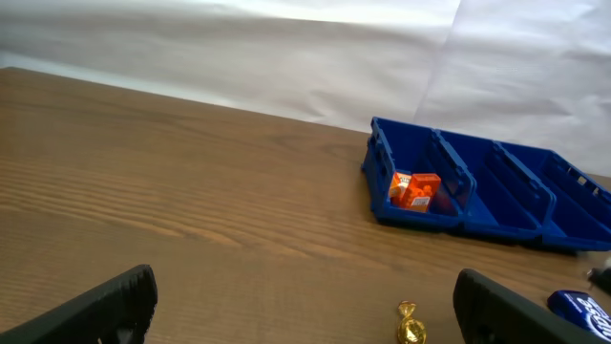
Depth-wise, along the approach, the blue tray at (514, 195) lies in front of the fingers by 304mm.
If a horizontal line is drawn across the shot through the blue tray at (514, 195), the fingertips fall below it.
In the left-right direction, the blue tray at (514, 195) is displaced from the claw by 271mm right.
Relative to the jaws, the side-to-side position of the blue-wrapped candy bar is 256mm right.
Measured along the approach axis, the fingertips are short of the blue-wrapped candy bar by 156mm.
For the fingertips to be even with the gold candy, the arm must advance 109mm.
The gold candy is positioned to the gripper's right.
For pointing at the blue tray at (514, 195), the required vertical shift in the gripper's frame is down.
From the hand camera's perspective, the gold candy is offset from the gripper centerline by 161mm down.
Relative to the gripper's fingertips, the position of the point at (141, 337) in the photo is lower.
